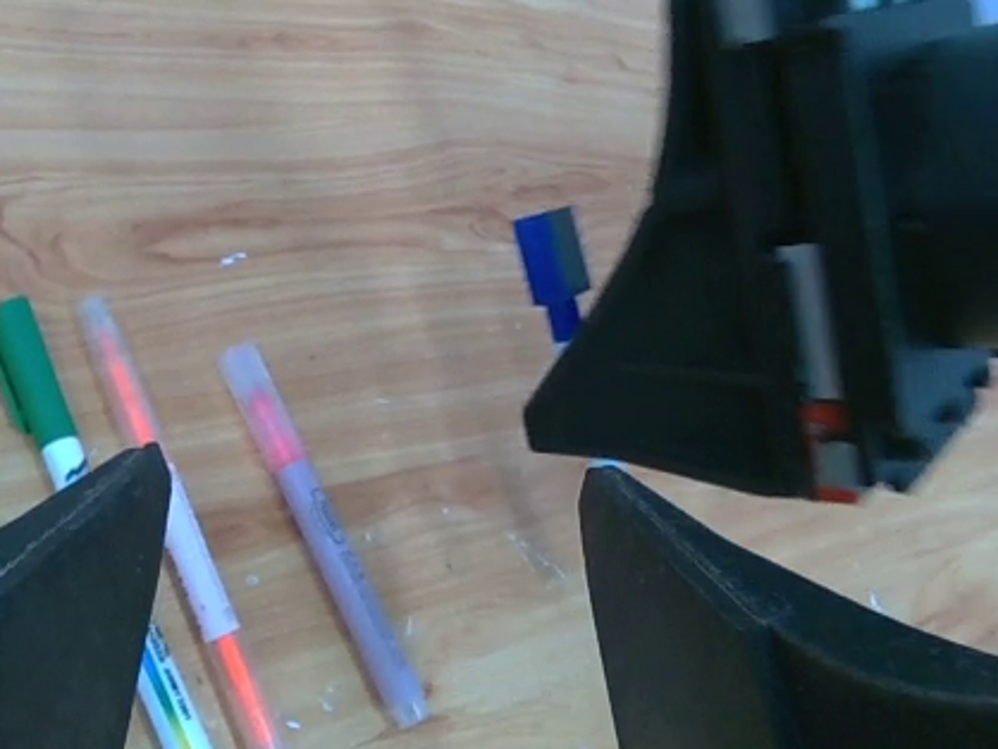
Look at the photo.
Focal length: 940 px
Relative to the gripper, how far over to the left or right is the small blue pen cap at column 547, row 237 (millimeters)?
right 41
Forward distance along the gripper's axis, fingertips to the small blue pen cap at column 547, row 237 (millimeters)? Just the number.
91
